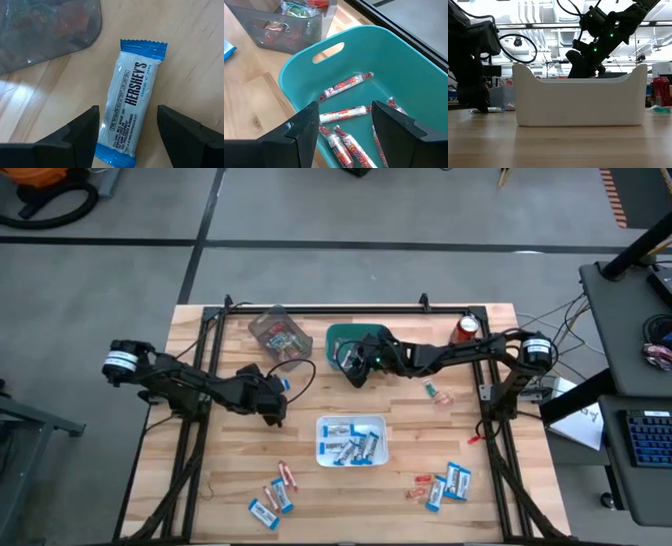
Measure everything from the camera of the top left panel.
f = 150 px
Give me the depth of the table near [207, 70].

Roughly 8.9 centimeters

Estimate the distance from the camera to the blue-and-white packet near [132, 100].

Roughly 9.6 centimeters

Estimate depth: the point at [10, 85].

Roughly 16.4 centimeters

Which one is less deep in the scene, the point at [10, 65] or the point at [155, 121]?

The point at [155, 121]

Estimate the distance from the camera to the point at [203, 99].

Roughly 8.9 centimeters

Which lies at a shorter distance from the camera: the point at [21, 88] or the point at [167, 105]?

The point at [167, 105]

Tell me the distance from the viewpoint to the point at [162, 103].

Roughly 9.8 centimeters

